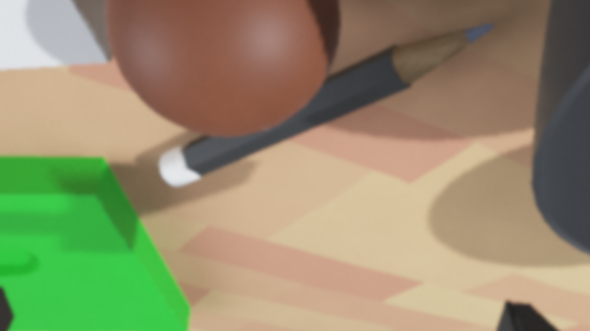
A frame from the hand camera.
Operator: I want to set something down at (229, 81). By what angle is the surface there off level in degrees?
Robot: About 23 deg
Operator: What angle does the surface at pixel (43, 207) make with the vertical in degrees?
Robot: About 90 deg
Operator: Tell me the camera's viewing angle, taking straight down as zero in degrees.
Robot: About 60 deg
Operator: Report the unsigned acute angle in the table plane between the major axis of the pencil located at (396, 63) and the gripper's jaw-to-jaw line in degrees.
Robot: About 40 deg
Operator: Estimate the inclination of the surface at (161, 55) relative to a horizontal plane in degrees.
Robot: About 37 deg
